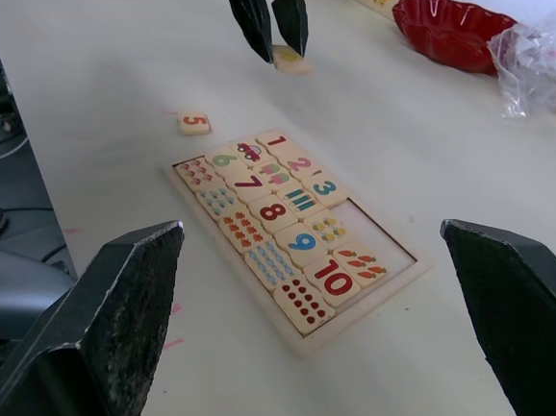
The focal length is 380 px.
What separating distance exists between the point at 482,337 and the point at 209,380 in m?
0.165

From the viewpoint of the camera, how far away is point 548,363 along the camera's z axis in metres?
0.064

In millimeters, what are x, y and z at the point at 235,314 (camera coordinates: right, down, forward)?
(-27, 68, 238)

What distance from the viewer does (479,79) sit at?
20.91 inches

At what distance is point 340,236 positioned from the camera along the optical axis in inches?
11.40

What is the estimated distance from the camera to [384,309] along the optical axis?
0.829 ft

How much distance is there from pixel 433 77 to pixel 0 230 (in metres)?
1.215

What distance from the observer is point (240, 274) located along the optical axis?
0.845 feet

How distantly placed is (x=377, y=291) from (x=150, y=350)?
20.9 centimetres

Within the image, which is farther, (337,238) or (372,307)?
(337,238)

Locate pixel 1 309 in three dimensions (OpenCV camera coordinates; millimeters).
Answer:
(-285, 105, 379)

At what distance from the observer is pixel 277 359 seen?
0.220 m

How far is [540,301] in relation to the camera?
0.065 m

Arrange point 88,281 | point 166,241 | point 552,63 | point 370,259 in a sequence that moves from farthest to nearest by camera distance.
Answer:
1. point 552,63
2. point 370,259
3. point 166,241
4. point 88,281

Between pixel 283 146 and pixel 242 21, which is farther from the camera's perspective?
pixel 283 146

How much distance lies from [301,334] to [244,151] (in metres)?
0.181

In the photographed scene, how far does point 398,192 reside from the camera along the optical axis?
0.340 metres

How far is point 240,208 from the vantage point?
0.976 feet

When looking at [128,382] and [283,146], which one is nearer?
[128,382]

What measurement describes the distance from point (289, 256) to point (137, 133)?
196 mm

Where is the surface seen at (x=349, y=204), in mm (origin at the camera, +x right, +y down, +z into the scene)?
(61, -3, 318)

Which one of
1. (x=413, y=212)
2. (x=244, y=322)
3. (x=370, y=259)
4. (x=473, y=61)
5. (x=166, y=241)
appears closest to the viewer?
(x=166, y=241)

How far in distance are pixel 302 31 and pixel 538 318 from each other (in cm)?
25.9
